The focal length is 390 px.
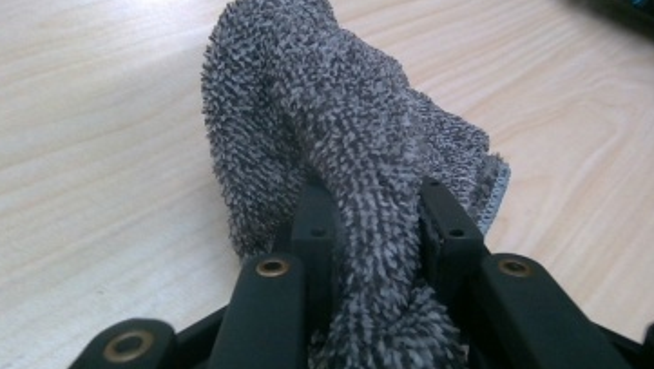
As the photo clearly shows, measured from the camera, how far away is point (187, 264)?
14.0 cm

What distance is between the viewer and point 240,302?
0.201 ft

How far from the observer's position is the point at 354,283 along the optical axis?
7.5 cm

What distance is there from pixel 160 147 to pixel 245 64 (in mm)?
67

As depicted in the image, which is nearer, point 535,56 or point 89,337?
point 89,337

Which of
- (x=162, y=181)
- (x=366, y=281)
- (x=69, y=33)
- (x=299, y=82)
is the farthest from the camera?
(x=69, y=33)

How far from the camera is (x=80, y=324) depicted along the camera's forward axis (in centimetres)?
12.4

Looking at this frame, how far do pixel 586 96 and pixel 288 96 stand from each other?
0.222 m

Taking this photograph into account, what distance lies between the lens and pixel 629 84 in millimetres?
256

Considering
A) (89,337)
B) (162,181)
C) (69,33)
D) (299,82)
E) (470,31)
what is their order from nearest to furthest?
(299,82) → (89,337) → (162,181) → (69,33) → (470,31)

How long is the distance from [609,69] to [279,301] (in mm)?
294

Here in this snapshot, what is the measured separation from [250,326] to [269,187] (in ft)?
0.188

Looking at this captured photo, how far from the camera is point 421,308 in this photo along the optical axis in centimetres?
7.4

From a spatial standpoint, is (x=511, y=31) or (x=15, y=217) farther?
(x=511, y=31)

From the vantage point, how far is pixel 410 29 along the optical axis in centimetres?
22.7

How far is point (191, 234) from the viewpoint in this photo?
5.71 inches

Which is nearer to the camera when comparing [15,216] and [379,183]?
[379,183]

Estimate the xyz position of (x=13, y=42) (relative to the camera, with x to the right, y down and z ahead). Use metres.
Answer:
(-0.130, -0.059, 0.163)

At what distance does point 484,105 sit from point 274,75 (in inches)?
5.85

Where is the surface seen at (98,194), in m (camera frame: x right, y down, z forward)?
(-0.083, 0.004, 0.143)

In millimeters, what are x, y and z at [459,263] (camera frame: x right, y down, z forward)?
(25, 15, 74)

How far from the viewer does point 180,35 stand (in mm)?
185
